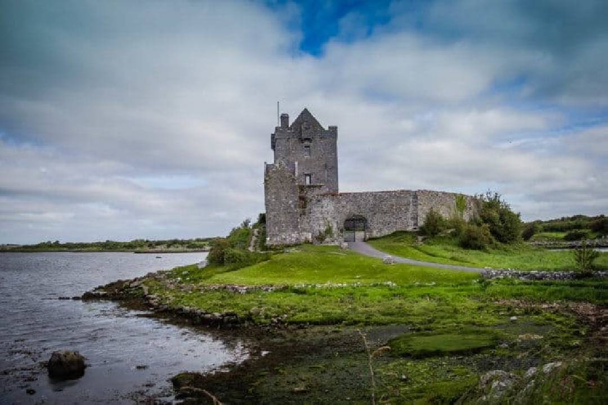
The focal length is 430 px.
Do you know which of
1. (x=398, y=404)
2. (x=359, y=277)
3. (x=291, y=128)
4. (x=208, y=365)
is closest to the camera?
(x=398, y=404)

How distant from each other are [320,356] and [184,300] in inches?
557

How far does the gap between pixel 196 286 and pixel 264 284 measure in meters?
5.94

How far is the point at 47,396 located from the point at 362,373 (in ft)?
27.8

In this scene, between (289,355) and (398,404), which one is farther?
(289,355)

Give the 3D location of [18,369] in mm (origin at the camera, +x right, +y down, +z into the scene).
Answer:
(-9386, 5484, 14273)

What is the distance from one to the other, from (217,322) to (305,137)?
110 feet

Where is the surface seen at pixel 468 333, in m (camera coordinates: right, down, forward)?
(5.30, 4.23, 14.03)

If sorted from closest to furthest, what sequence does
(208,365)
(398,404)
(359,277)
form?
(398,404)
(208,365)
(359,277)

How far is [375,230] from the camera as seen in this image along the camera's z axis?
45.0m

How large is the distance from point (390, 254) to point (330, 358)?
24.3 meters

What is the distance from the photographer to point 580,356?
4160 millimetres

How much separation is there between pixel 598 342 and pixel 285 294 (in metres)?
15.4

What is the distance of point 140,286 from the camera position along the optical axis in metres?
33.8

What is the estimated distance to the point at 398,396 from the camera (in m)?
8.91

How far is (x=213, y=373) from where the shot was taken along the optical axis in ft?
41.1

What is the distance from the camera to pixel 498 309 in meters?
17.7

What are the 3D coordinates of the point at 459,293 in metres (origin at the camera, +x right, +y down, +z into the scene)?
(7.59, 4.43, 21.19)

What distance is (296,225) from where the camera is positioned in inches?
1613

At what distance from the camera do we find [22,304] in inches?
1182

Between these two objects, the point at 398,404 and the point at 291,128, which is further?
the point at 291,128

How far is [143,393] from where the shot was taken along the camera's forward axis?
1154 cm

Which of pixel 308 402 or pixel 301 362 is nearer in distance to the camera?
pixel 308 402
